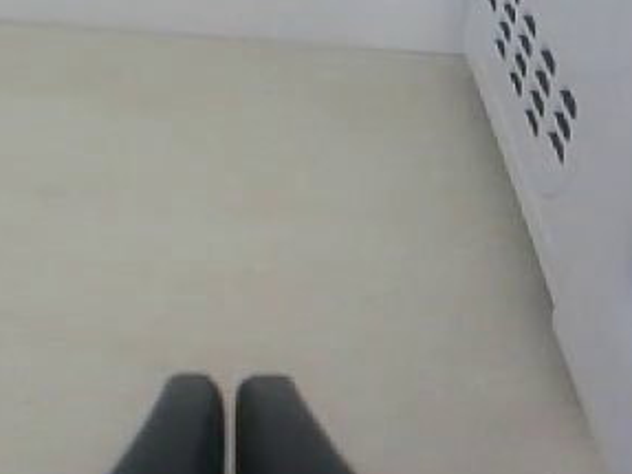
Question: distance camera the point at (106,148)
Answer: about 21.8 in

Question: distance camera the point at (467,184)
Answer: about 21.9 in

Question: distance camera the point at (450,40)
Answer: about 26.7 in

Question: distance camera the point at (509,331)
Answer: about 18.1 in

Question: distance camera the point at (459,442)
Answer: about 15.8 in

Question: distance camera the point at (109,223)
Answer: about 19.5 in

